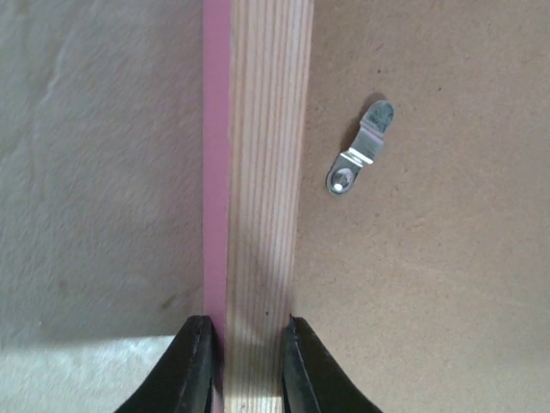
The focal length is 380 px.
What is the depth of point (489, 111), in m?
0.10
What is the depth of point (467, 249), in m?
0.11
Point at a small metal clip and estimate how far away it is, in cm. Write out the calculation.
Location: (367, 145)
Edges: (333, 194), (390, 104)
Apparent span = √((390 − 333)² + (194 − 104)²) = 107 px
True span ≈ 2.5 cm
Depth = focal length × true span / apparent span = 380 × 2.5 / 107 = 8.9 cm
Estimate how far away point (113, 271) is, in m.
0.09
